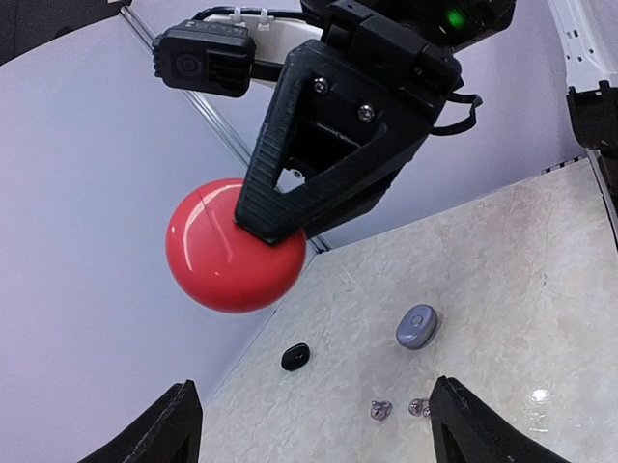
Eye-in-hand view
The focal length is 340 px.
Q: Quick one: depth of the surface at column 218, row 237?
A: 4.1 inches
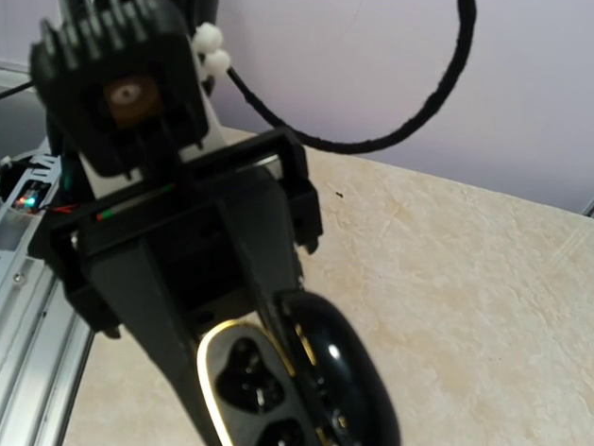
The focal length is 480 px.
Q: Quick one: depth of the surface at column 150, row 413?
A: 13.8 inches
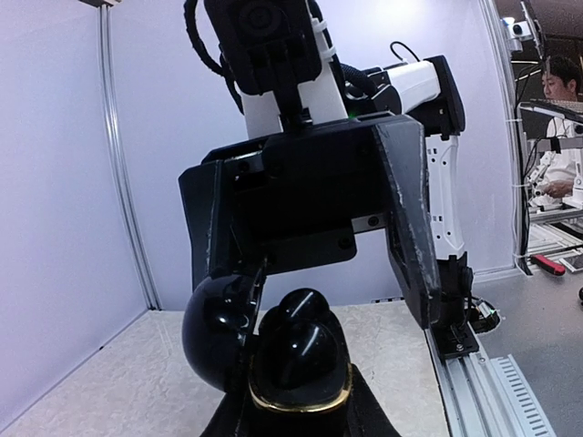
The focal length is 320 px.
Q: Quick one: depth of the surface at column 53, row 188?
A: 23.5 inches
